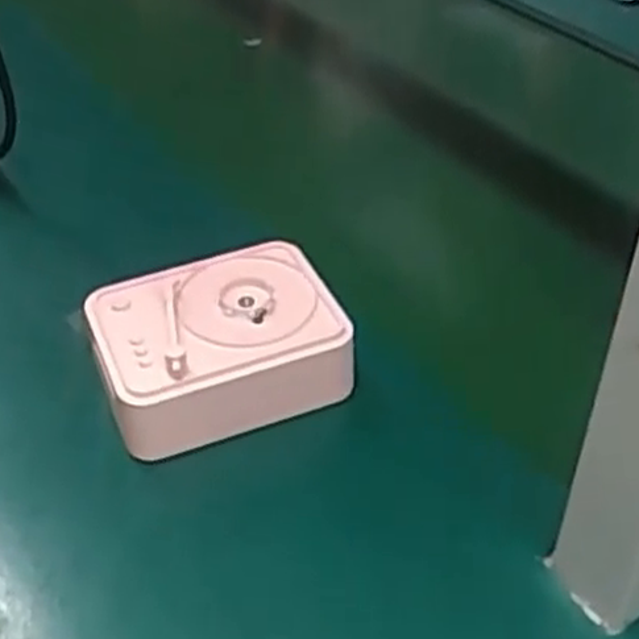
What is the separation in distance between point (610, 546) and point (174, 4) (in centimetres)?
77.5

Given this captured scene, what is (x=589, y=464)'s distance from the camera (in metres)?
0.40

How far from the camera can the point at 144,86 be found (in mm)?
1133

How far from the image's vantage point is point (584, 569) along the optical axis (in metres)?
0.43

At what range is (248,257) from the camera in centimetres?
53.8

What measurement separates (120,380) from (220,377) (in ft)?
0.16

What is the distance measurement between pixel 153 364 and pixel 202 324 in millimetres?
43

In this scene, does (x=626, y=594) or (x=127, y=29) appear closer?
(x=626, y=594)

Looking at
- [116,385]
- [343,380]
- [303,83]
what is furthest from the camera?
[303,83]

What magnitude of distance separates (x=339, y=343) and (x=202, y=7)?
23.14 inches

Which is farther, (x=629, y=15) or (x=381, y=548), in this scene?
(x=629, y=15)

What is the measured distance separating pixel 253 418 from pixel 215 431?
0.066 ft

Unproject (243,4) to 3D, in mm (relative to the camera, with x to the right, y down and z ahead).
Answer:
(-75, -308, 938)

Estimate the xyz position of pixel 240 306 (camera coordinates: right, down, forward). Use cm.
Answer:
(-4.2, -0.7, 51.7)

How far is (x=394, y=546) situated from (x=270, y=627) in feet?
0.46

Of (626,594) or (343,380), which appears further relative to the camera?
(343,380)

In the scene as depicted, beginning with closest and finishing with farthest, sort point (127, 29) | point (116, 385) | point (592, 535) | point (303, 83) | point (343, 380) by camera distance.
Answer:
point (592, 535), point (116, 385), point (343, 380), point (303, 83), point (127, 29)

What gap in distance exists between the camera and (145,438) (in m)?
0.48

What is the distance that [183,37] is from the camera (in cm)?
101.7

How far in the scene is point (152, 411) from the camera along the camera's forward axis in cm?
46.9

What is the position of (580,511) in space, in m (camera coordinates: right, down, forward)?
(0.109, 0.080, 0.421)

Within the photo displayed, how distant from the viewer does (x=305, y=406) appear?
0.51m

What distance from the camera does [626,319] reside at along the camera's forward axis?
1.159 feet
